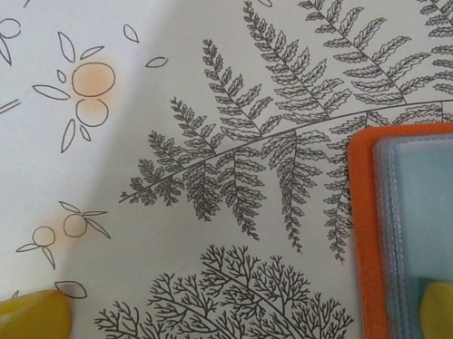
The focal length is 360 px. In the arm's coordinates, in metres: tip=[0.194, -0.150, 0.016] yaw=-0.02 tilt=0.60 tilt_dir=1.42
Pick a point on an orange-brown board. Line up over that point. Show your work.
Orange-brown board: at (360, 165)
Where the gripper would land: (243, 299)
Offset right in the picture ≈ 0.035 m
Offset up in the picture ≈ 0.038 m
Picture right, in the arm's axes = (cos(yaw), sin(yaw)) = (cos(-0.02), sin(-0.02)) = (1.000, -0.020)
Picture up, in the arm's axes = (-sin(yaw), cos(yaw)) = (0.020, 1.000)
Move = offset right × picture right + offset up × picture up = 0.035 × (1.000, -0.020) + 0.038 × (0.020, 1.000) = (0.036, 0.037) m
Target = tip + move = (0.194, -0.150) + (0.036, 0.037) = (0.230, -0.113) m
Distance to move = √(0.036² + 0.037²) = 0.052 m
Lined up already (within 0.02 m)? 0.052 ≥ 0.02, so no
